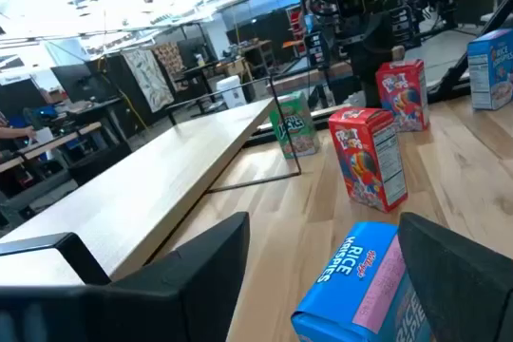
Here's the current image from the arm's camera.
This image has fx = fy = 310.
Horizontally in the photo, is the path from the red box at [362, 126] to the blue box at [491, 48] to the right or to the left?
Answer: Right.
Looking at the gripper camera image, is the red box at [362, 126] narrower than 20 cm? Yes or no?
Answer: Yes.
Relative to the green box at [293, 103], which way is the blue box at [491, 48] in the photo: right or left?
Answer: Right.
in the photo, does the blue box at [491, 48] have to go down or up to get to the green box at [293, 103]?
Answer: Down.
